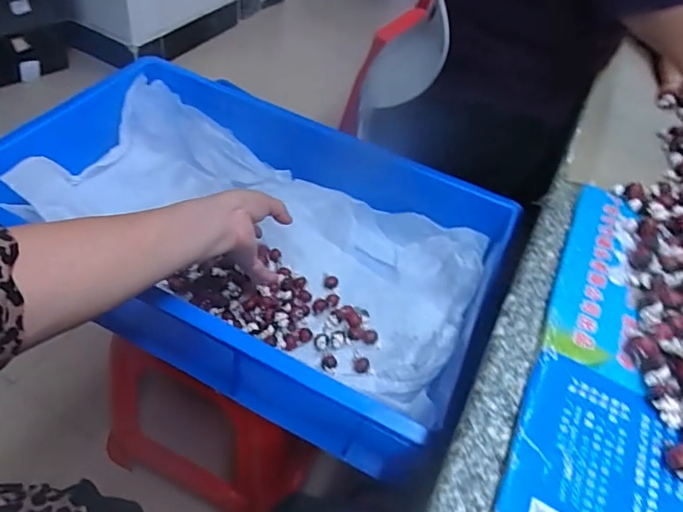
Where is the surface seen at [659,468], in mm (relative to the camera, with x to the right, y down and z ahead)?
(217, 145, 359)

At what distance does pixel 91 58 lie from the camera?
2.086 meters

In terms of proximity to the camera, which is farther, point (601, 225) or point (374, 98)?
point (374, 98)

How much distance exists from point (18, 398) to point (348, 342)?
2.650 ft

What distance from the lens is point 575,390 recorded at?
0.387m

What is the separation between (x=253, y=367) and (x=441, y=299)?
12.48 inches

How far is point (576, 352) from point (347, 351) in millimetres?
311

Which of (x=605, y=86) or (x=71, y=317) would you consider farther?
(x=605, y=86)

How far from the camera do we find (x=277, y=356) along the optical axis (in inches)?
19.99

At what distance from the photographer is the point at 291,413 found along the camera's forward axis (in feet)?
1.880

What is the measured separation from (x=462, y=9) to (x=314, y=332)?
0.511 m

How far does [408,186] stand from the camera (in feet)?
2.605

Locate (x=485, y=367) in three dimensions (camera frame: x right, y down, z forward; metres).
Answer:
(0.112, 0.087, 0.402)

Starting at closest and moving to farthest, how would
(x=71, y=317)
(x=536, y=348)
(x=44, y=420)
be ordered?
(x=71, y=317) → (x=536, y=348) → (x=44, y=420)

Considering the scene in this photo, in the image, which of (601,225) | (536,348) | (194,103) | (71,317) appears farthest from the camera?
(194,103)

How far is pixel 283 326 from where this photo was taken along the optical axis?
656mm

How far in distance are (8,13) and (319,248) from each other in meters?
1.884

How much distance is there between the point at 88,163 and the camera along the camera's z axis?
77.7 cm

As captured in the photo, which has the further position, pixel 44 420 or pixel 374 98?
pixel 44 420

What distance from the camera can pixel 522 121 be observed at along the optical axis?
82.5 cm

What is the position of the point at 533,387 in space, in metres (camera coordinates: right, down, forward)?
(0.144, 0.100, 0.391)

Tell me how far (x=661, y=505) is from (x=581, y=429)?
2.41 inches

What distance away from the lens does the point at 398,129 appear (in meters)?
0.872
